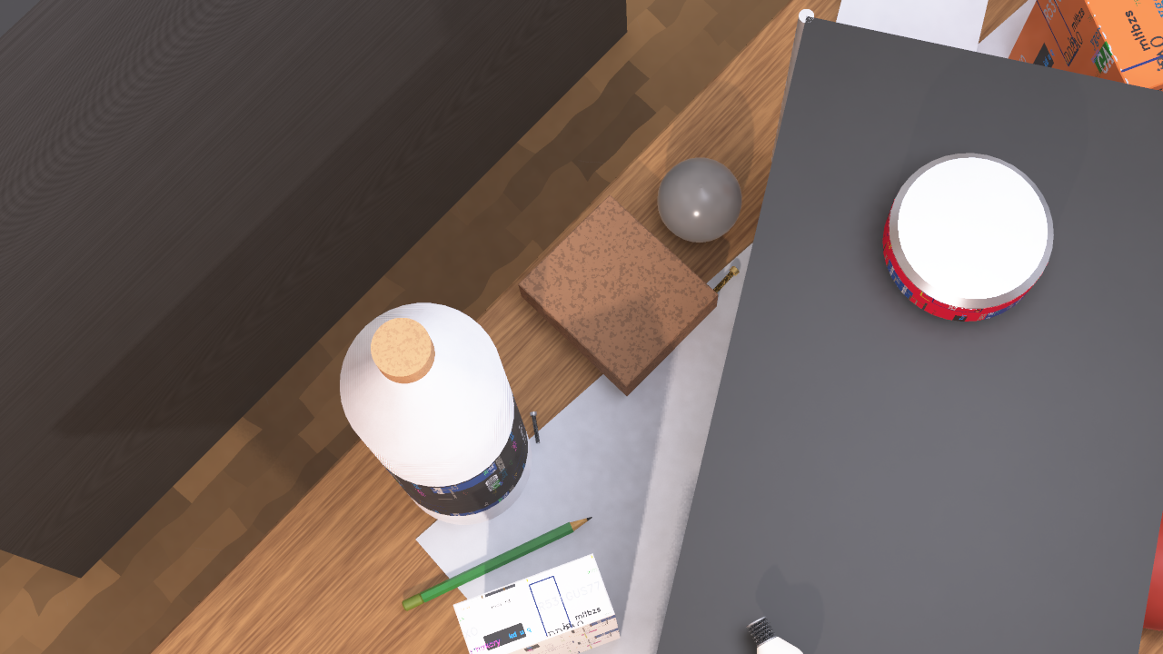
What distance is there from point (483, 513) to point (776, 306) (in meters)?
0.28

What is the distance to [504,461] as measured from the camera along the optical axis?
1.04 meters

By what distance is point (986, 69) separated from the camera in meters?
0.97

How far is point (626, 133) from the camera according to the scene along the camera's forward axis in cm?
197.7

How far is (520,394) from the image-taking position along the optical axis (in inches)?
46.45

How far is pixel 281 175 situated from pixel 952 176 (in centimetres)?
77.0

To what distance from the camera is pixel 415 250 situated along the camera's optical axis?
6.405 feet

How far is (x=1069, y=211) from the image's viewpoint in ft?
3.12

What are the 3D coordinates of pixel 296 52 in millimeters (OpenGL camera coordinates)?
(-225, 217, -1393)

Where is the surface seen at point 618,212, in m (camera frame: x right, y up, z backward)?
(0.025, 0.077, -1.174)

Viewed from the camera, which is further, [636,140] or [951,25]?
[636,140]

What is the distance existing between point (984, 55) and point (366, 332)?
372 mm

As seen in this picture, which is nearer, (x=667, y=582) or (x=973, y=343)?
(x=973, y=343)

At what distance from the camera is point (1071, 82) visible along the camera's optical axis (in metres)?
0.97

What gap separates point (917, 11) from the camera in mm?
1233

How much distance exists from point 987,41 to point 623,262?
306 millimetres
